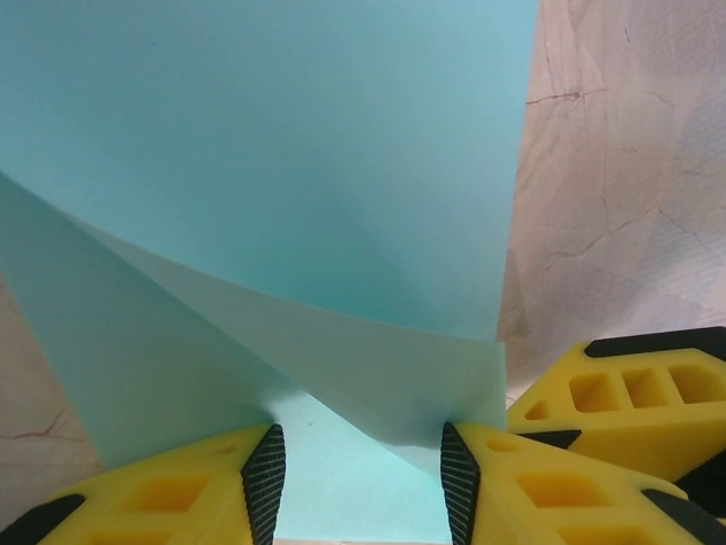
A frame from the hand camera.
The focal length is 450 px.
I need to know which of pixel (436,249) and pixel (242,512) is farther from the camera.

pixel (436,249)

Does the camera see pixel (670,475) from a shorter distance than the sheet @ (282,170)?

no

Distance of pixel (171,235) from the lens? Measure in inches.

2.5

